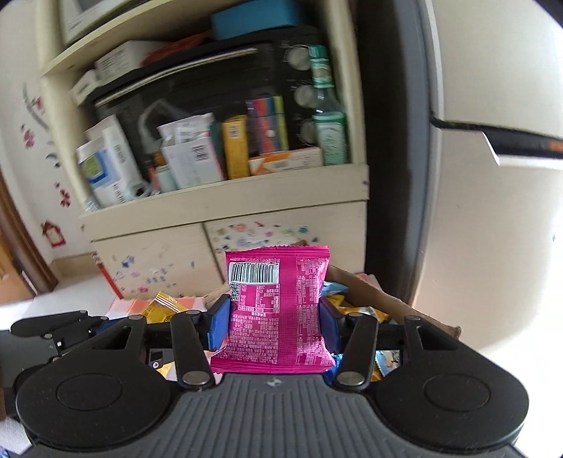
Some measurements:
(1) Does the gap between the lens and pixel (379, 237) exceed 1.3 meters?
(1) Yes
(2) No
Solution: (2) No
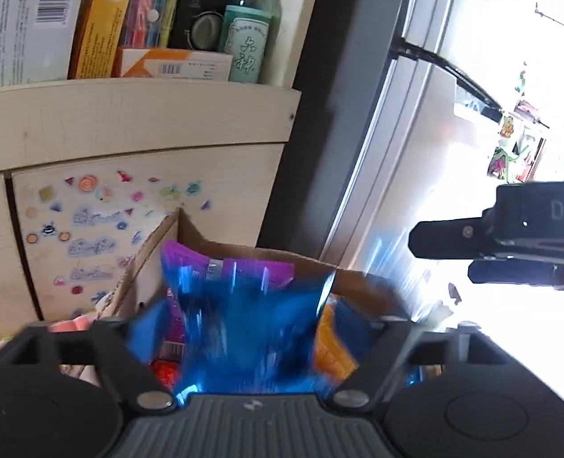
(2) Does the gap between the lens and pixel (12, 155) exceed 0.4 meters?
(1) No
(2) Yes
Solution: (1) No
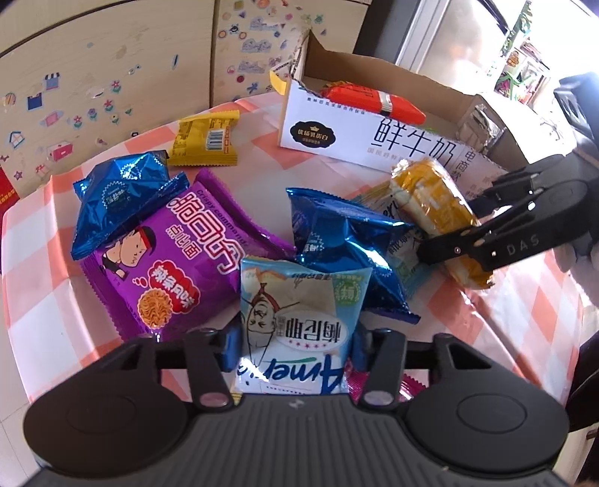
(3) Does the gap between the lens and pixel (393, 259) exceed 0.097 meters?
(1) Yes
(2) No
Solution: (1) Yes
